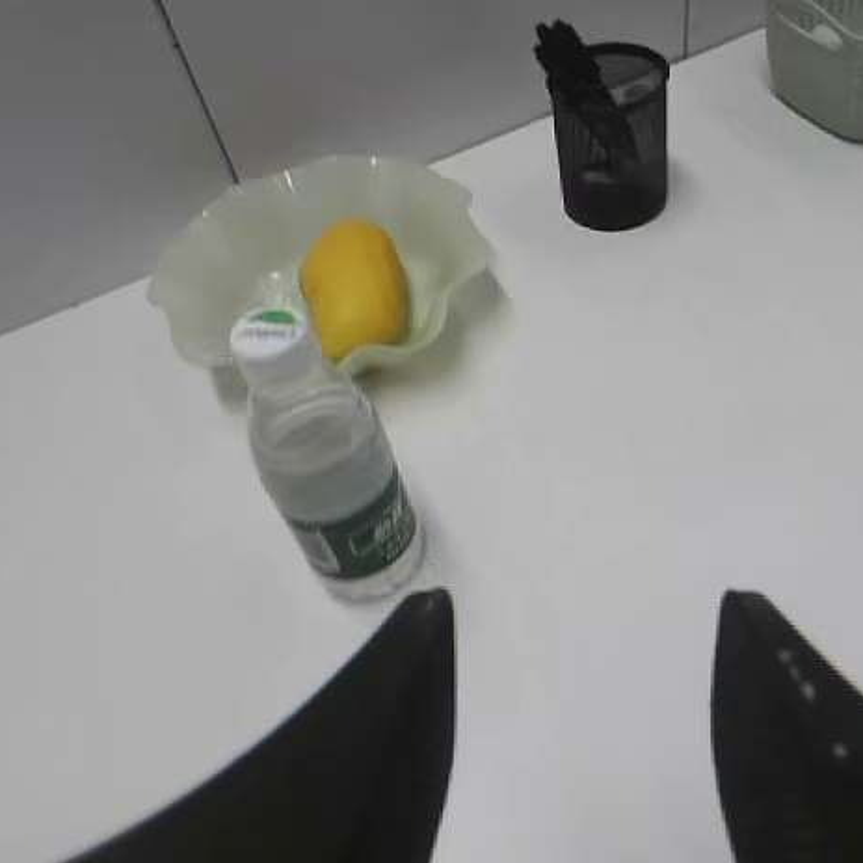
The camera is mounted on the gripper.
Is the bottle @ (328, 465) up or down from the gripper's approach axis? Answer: Down
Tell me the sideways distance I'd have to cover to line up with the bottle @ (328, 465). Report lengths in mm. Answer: 104mm to the left
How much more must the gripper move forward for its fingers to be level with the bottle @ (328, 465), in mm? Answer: Approx. 260mm
